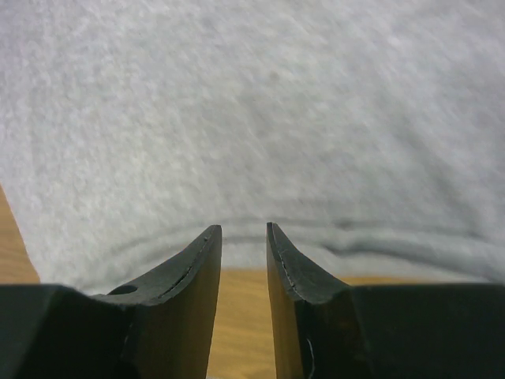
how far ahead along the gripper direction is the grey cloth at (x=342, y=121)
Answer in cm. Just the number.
6.7
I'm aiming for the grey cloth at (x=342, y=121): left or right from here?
right
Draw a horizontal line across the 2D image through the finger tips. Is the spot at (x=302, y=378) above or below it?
below
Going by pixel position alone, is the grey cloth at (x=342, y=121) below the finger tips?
no
